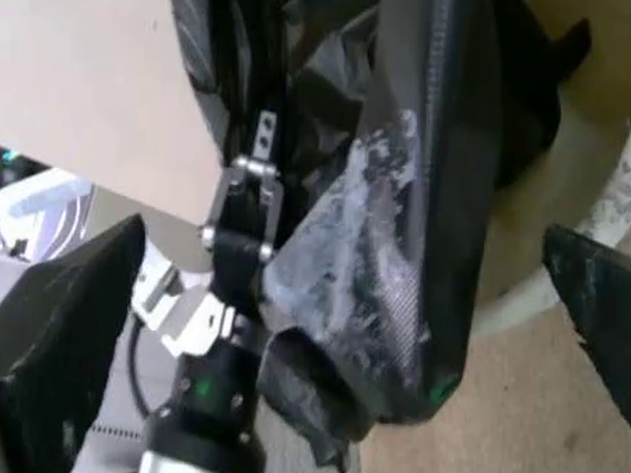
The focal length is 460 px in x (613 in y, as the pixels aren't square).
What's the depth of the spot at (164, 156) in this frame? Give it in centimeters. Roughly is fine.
about 67 cm
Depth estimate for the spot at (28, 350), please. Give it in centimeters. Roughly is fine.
about 7 cm
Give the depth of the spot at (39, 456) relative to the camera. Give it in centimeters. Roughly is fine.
about 7 cm
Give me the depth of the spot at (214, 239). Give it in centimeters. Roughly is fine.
about 26 cm
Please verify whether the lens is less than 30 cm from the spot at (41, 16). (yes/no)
no
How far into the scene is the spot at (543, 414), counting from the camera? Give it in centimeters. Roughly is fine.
about 55 cm
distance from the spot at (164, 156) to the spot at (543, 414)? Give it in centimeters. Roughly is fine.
about 57 cm
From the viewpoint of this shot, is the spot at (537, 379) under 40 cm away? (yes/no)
no
